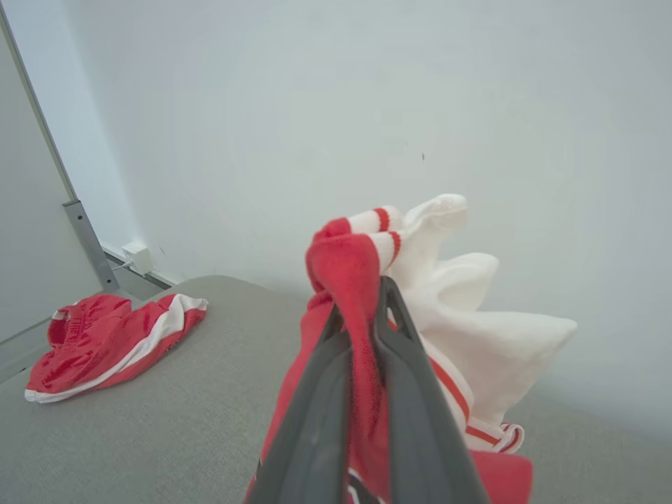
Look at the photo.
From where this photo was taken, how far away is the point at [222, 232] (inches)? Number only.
35.2
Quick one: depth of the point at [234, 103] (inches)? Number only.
27.5
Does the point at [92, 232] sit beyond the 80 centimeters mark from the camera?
Yes
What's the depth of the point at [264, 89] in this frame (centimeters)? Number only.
63.6
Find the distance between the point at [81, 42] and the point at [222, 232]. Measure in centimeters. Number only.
59.9
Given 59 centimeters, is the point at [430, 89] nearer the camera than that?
Yes
